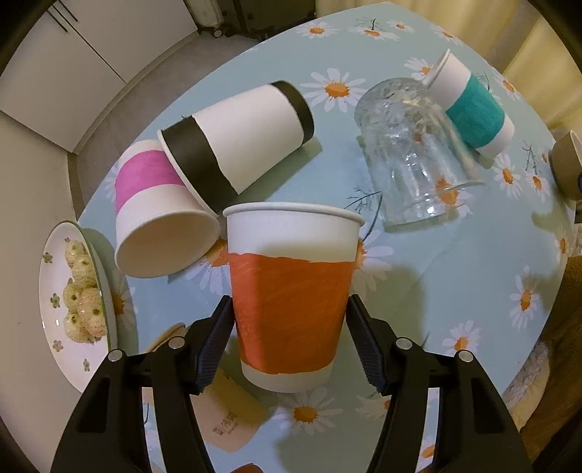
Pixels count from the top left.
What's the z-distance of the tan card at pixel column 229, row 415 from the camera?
The tan card at pixel column 229, row 415 sits about 4.1 in away.

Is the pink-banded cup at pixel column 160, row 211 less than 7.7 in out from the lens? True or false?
true

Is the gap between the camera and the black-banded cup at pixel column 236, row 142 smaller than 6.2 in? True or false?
true

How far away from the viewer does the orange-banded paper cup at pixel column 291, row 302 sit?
It's 3.5 in away.

